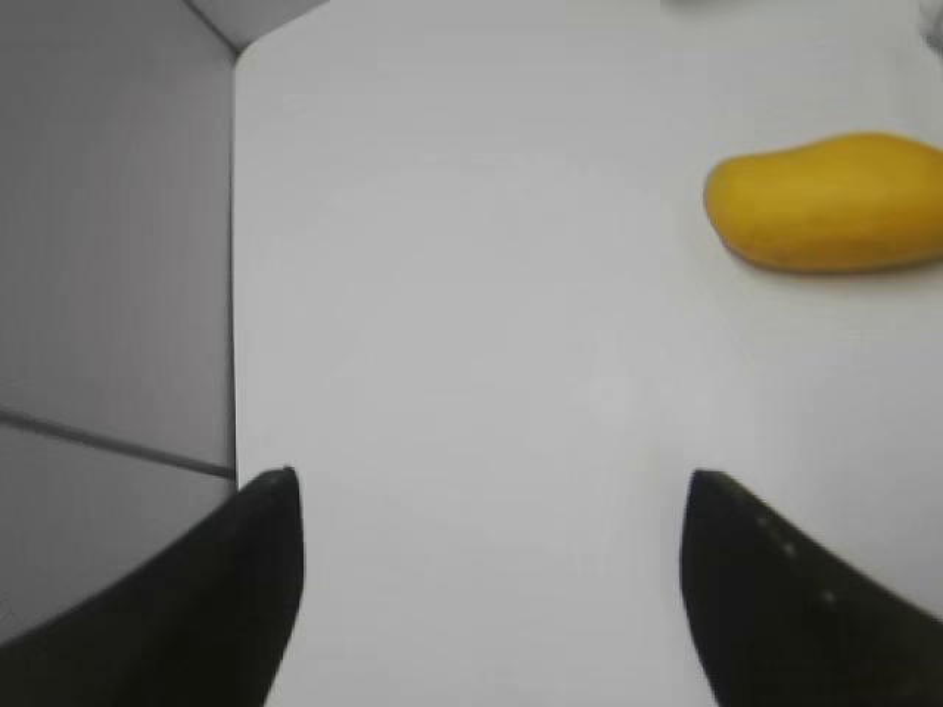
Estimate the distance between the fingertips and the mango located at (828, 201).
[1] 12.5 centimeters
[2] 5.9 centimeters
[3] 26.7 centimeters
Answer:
3
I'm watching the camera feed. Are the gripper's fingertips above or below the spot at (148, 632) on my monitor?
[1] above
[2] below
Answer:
1
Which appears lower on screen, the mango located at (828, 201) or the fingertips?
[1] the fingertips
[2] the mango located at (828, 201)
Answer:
1
